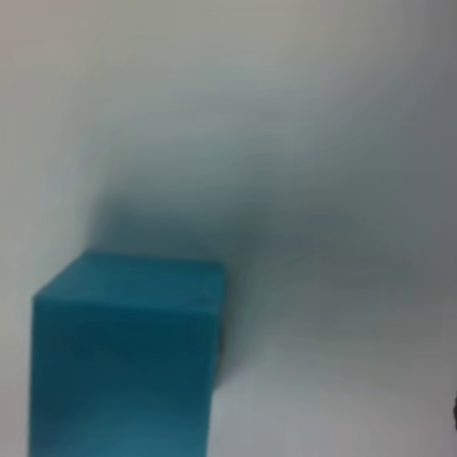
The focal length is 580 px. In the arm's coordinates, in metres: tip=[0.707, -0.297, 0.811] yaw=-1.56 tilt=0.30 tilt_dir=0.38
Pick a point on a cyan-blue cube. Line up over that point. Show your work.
Cyan-blue cube: pixel (126, 353)
Spot straight below the gripper: (211, 373)
Gap right in the picture ~ -0.018 m
Gap up in the picture ~ 0.004 m
Picture right, in the arm's axes = (cos(yaw), sin(yaw)) = (cos(-1.56), sin(-1.56)) = (0.011, -1.000)
Picture up, in the arm's axes = (-sin(yaw), cos(yaw)) = (1.000, 0.011)
Move = gap right * picture right + gap up * picture up = -0.018 * (0.011, -1.000) + 0.004 * (1.000, 0.011) = (0.004, 0.018) m
Target = tip + move = (0.707, -0.297) + (0.004, 0.018) = (0.711, -0.279) m
Distance to move = sqrt(0.004**2 + 0.018**2) = 0.018 m
Lined up before the move (within 0.02 m)? 0.018 < 0.02, so yes
